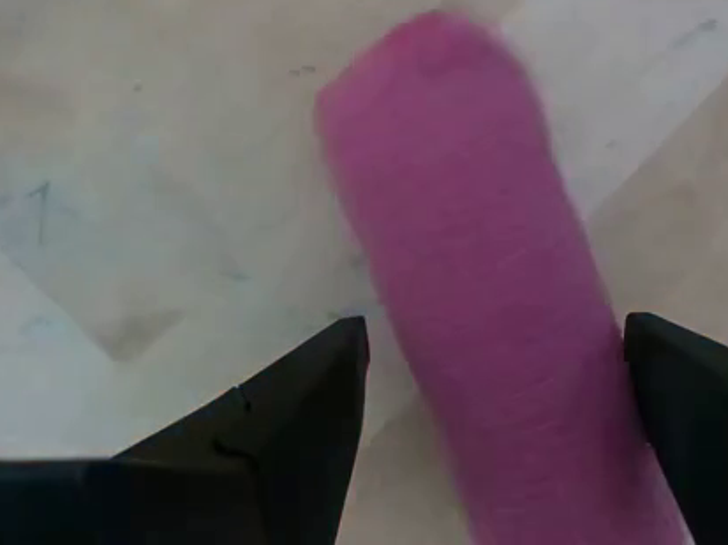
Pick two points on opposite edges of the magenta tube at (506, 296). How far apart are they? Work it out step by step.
Real span ≈ 4.2 cm
Edge pixels: (397, 335), (595, 265)
Apparent span = sqrt((595 - 397)^2 + (335 - 265)^2) = 210 px
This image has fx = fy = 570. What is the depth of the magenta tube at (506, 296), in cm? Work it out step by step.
Depth = focal length * real span / apparent span = 570 * 4.2 / 210 = 11.4 cm
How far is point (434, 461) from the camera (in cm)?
11.7
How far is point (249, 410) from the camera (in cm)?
6.8
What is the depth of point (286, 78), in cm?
11.8
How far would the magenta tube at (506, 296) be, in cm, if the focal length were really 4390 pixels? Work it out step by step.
Depth = focal length * real span / apparent span = 4390 * 4.2 / 210 = 87.8 cm
